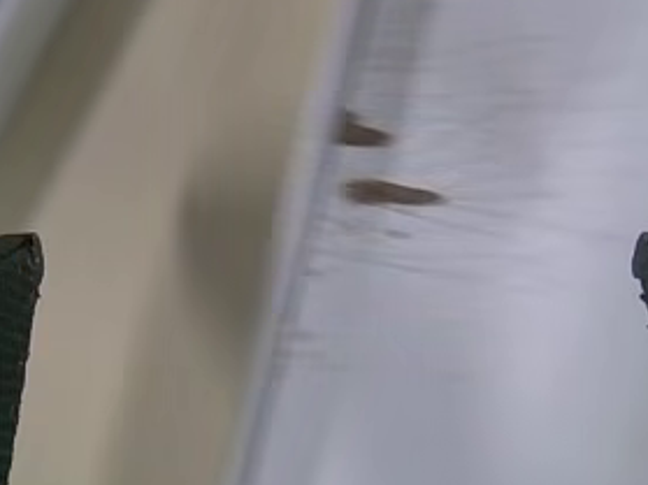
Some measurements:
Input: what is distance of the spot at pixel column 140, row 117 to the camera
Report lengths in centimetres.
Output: It's roughly 13.2 centimetres from the lens.
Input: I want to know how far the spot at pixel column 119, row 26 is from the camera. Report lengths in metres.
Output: The depth is 0.132 metres.
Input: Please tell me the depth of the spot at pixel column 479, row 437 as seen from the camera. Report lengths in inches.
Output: That's 5.5 inches.
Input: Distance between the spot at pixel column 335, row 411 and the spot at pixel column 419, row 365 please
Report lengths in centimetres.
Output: Somewhere around 1.5 centimetres.
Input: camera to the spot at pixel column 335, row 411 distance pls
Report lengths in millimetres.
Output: I'd say 141 millimetres.
